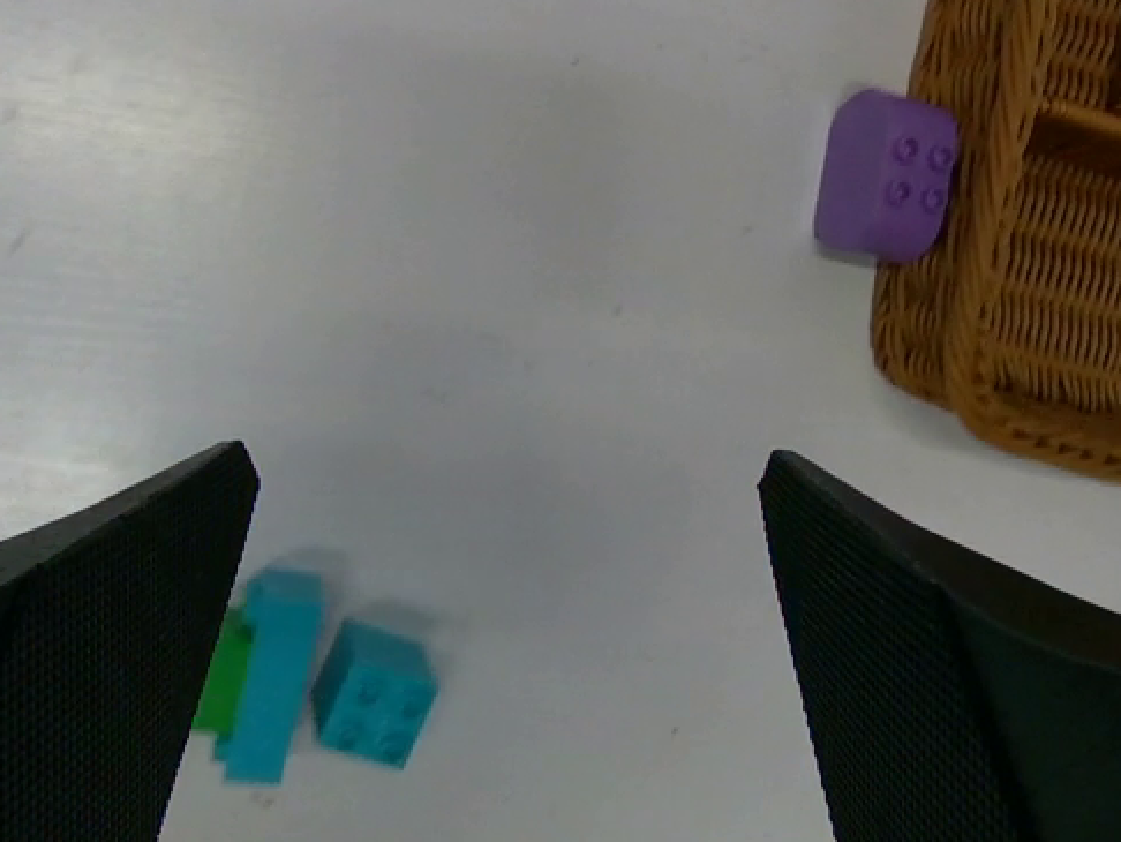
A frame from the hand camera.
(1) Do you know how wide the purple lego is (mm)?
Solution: Approximately 48 millimetres.
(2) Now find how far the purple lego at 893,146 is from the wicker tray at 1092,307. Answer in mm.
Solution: Around 153 millimetres, point to point.
